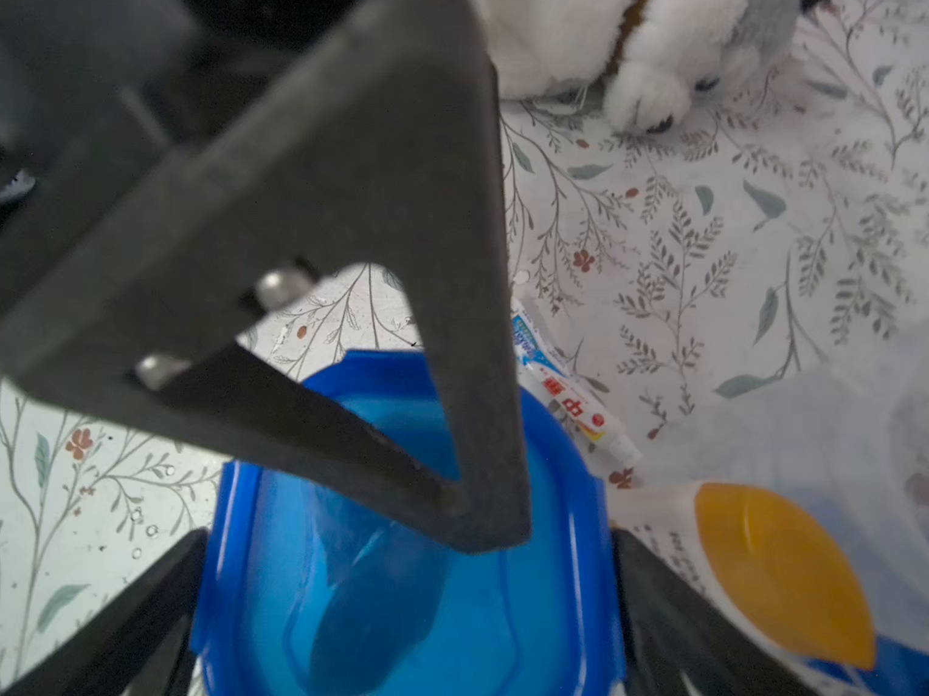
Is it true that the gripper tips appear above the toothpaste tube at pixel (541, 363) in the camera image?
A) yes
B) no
B
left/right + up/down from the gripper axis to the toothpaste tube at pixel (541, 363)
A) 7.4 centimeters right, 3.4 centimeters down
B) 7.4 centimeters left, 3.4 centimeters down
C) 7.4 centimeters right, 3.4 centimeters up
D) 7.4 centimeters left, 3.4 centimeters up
A
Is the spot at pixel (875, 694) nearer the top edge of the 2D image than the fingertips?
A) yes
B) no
B
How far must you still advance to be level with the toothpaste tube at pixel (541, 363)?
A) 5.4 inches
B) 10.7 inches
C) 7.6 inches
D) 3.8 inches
A
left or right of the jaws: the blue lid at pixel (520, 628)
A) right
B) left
A
